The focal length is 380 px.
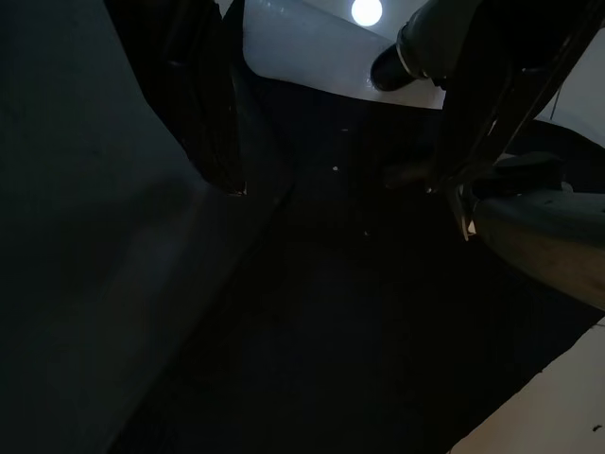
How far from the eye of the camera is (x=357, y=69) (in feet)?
2.130

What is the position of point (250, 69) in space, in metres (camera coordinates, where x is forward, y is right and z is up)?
(0.661, -0.092, 0.289)

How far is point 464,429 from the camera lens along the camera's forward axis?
852 millimetres

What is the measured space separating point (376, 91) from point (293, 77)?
147 millimetres

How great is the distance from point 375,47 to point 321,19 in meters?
0.102

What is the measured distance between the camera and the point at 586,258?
0.243 meters

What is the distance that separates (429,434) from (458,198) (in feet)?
2.206

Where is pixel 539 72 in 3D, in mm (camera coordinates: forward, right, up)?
(67, 42, 29)

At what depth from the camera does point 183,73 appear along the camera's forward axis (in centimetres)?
6.8

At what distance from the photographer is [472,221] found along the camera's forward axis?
383 mm

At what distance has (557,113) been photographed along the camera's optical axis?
64.1 centimetres

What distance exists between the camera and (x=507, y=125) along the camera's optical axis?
77 millimetres

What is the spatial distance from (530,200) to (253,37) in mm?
524

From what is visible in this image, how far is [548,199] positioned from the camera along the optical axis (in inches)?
12.17

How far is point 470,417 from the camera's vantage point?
0.840 metres

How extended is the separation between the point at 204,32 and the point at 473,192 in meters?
0.379

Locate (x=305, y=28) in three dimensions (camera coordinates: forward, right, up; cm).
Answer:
(63.5, 0.4, 34.6)

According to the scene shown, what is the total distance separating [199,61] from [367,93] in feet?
2.108
